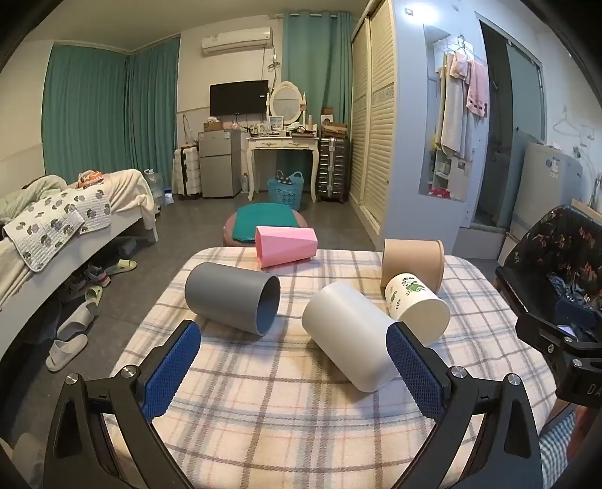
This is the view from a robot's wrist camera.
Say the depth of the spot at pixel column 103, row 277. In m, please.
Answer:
about 1.067m
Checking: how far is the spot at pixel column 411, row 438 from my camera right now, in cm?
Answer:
about 13.9cm
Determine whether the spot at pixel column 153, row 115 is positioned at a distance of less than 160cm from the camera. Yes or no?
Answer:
no
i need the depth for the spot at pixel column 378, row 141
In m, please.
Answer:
about 1.469m
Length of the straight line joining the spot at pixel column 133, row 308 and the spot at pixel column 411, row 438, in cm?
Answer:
about 123.9cm
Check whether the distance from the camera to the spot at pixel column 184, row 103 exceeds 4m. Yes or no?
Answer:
no
